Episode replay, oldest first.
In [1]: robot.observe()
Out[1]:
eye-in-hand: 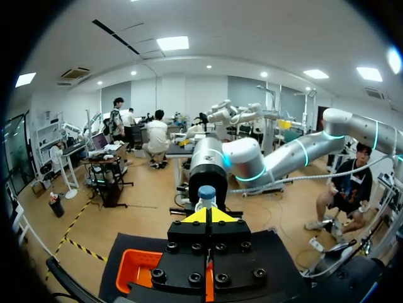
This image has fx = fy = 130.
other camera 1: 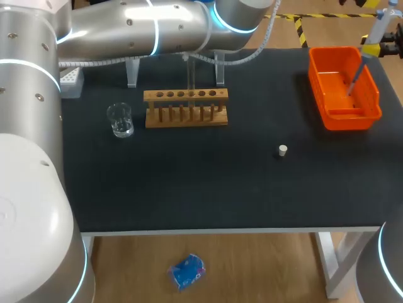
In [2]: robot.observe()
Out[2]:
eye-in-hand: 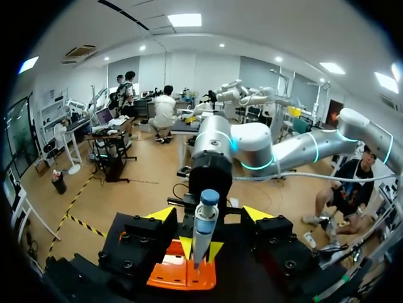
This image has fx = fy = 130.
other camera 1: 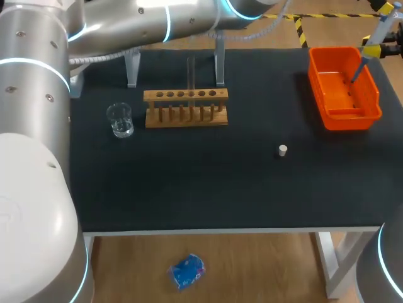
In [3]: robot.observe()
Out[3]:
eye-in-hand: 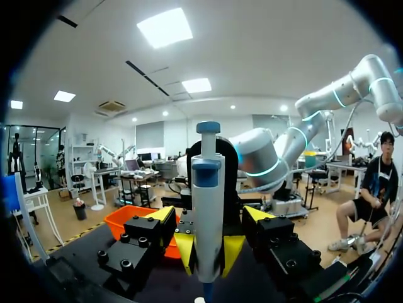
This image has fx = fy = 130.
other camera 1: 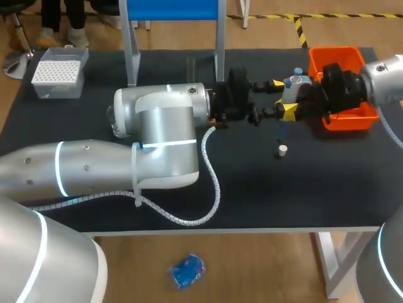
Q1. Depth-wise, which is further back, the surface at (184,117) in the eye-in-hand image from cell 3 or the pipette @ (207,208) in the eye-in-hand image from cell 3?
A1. The surface at (184,117) in the eye-in-hand image from cell 3.

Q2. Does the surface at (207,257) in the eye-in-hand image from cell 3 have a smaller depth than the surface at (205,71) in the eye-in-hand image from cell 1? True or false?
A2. True.

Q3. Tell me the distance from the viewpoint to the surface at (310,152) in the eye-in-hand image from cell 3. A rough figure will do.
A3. Approx. 3.6m.

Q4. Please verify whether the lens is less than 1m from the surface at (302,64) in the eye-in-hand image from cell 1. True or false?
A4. False.

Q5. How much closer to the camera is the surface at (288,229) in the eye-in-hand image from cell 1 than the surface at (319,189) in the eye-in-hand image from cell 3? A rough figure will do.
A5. 1.3m.

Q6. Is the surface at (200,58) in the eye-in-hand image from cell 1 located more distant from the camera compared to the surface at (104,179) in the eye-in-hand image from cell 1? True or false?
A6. True.

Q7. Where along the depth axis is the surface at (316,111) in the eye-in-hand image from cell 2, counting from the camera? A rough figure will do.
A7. Approx. 3.1m.

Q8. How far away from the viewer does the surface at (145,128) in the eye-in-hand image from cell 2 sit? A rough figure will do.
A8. Approx. 3.1m.

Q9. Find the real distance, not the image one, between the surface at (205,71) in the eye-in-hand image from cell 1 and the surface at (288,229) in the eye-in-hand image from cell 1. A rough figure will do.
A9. Approx. 4.7m.

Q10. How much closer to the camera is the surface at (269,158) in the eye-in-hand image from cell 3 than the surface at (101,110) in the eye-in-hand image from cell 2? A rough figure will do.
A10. 1.0m.

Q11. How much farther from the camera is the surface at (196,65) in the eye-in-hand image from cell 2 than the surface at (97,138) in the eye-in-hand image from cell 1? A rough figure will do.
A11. 2.4m.

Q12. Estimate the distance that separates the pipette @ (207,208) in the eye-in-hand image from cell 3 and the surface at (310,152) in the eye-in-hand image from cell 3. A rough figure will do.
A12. Approx. 5.0m.

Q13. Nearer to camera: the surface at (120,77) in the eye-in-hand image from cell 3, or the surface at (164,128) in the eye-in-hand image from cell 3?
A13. The surface at (120,77) in the eye-in-hand image from cell 3.

